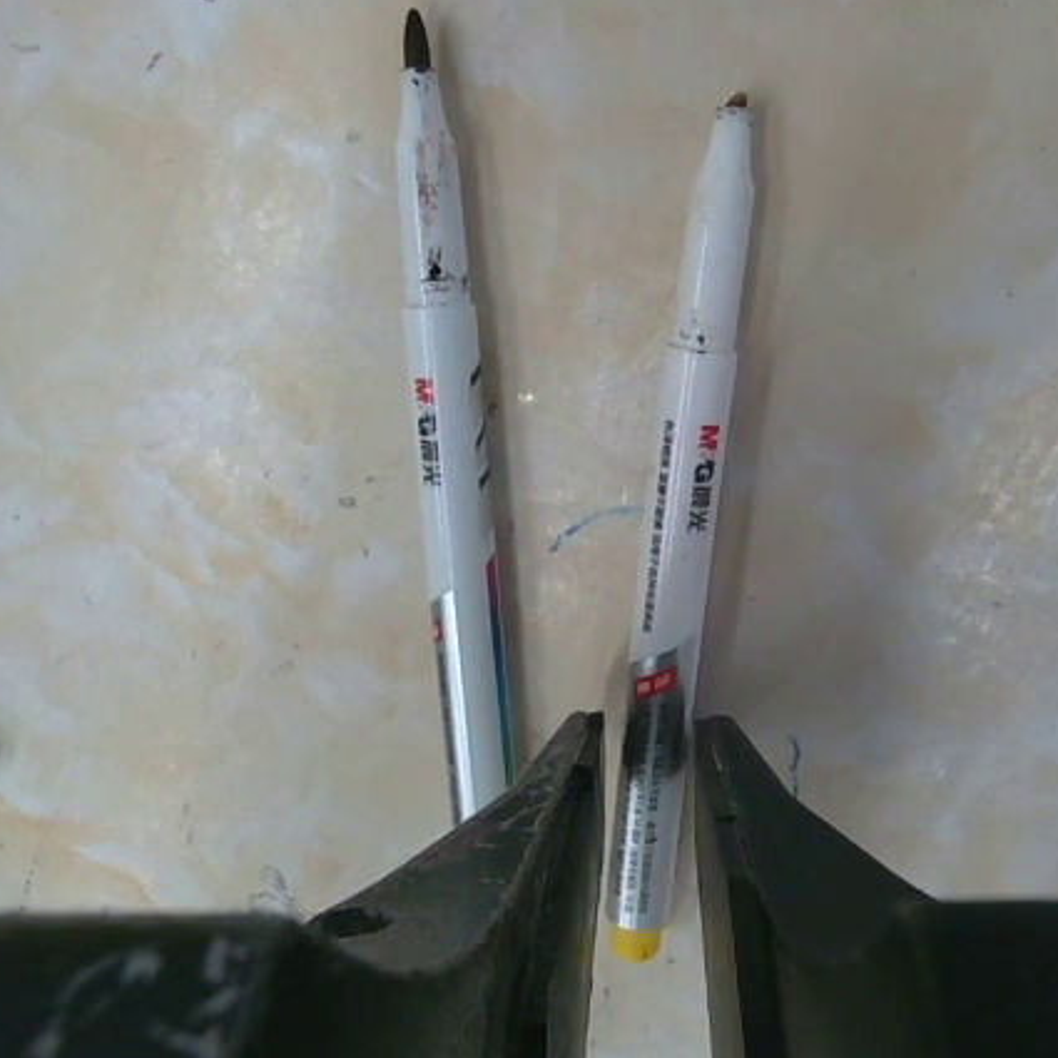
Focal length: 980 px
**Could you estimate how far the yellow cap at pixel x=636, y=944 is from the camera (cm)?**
16.0

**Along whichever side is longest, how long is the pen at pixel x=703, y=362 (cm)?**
13.0

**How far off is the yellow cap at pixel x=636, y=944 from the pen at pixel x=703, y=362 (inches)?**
3.7

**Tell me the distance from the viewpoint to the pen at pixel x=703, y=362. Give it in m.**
0.132

